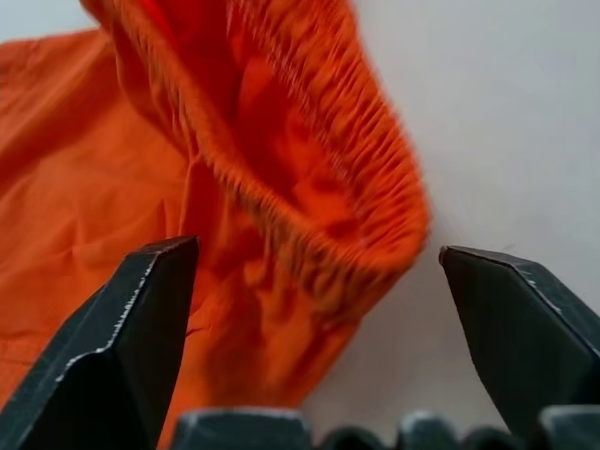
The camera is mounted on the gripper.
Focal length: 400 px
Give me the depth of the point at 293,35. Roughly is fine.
~126 mm
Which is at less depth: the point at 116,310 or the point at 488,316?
The point at 116,310
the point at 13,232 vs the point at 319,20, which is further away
The point at 13,232
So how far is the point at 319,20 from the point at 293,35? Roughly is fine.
~9 mm
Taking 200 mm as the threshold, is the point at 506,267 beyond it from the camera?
No
